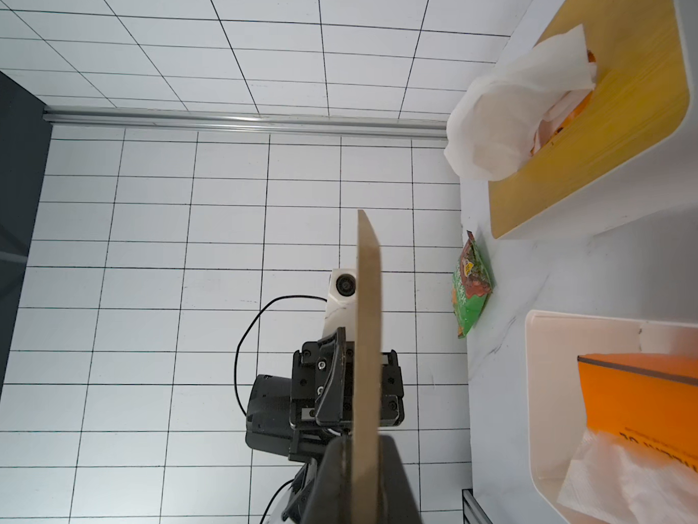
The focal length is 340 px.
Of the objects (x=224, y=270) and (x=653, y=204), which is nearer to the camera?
(x=653, y=204)

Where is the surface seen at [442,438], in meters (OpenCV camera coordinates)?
(0.196, 0.345, 0.712)

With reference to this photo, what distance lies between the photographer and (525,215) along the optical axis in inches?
10.87

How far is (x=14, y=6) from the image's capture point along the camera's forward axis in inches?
22.33

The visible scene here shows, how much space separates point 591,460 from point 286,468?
2.089 feet

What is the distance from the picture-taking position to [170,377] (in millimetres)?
729

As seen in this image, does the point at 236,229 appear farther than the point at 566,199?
Yes

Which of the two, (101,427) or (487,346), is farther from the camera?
(101,427)

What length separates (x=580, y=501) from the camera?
19.0cm

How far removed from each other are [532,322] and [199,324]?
67.2 cm

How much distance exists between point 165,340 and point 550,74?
785 mm

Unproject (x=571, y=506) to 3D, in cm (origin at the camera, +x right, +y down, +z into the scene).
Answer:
(13.0, 13.2, 19.4)

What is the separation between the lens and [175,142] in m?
0.817

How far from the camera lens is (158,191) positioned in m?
0.796

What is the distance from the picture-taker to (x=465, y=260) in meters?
0.626

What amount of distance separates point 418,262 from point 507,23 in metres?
0.444

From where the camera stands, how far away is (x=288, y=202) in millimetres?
796

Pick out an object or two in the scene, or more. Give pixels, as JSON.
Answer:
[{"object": "lid", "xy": [368, 299]}]
